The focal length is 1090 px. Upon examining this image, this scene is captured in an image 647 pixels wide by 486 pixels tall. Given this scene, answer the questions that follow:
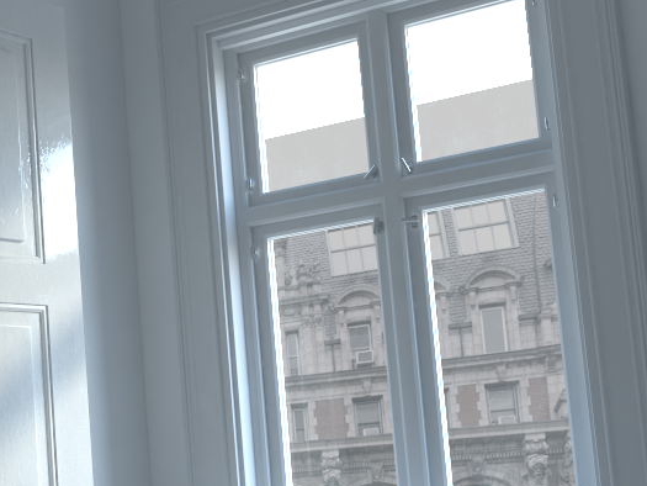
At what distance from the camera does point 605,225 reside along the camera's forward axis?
9.24 feet

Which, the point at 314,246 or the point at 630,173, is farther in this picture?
the point at 314,246

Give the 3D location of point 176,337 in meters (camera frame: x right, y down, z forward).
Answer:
(-0.46, 0.30, 3.45)

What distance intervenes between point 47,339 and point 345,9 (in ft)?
4.30

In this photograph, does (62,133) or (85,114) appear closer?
(62,133)

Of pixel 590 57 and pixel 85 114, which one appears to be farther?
pixel 85 114

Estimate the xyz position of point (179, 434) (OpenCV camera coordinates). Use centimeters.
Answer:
(-45, 60, 340)

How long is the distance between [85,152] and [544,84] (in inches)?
55.1

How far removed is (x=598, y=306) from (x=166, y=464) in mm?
1450

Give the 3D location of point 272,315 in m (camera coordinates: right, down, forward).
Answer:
(-0.16, 0.22, 3.37)

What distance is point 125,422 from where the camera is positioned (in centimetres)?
336

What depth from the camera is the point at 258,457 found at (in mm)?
3297

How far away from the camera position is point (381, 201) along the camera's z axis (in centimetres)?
323

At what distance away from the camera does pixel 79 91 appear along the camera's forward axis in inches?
135

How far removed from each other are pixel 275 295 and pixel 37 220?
2.61 ft

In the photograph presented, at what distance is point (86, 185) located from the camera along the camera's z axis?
3393 mm

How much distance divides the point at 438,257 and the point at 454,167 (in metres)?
0.26

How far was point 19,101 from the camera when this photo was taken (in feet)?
9.76

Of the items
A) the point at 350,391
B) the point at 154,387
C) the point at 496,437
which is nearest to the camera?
the point at 496,437

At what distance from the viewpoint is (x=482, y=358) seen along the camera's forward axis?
10.1 ft

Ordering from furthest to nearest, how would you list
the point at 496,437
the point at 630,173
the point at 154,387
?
the point at 154,387 > the point at 496,437 > the point at 630,173

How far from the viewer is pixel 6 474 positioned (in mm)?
2709

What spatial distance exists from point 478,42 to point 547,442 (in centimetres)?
116
